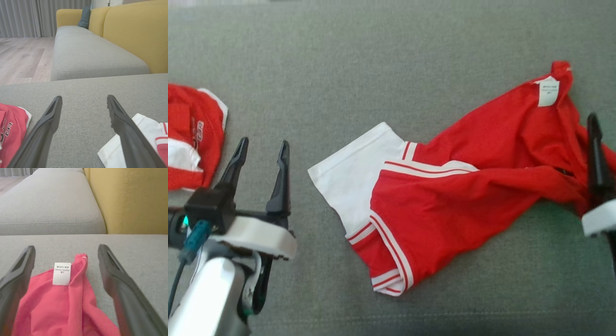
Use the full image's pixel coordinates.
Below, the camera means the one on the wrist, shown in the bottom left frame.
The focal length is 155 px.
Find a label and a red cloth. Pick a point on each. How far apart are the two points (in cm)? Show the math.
Label: at (61, 274), depth ~ 23.0 cm
Red cloth: at (57, 307), depth ~ 20.0 cm
Difference across the image ~ 3.6 cm
Depth difference = 23.0 - 20.0 = 3.0 cm
Straight-line distance = sqrt(difference across the image**2 + depth difference**2) = sqrt(3.6**2 + 3.0**2) = 4.7 cm
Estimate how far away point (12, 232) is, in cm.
59.9
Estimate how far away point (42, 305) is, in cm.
20.4
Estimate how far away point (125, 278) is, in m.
0.078
